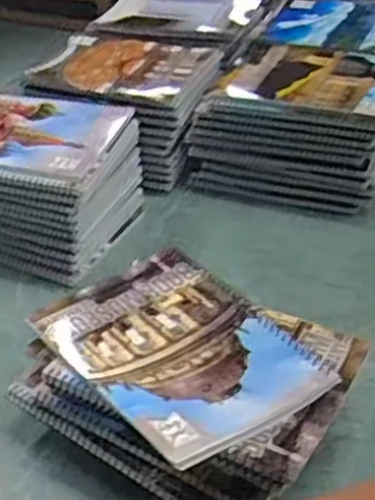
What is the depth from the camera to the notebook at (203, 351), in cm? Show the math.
Opposite edges: (28, 319), (339, 381)
Real size across the view ≈ 24.1 cm
Size in the image = √((339 − 28)² + (381 − 319)²) = 317 px
Focal length ≈ 770 px
Depth = focal length × real size / size in the image = 770 × 24.1 / 317 = 58.5 cm
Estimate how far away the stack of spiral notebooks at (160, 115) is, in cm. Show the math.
Opposite edges: (24, 72), (184, 133)
Real size across the view ≈ 20.9 cm
Size in the image = √((184 − 24)² + (133 − 72)²) = 171 px
Depth = focal length × real size / size in the image = 770 × 20.9 / 171 = 94.1 cm
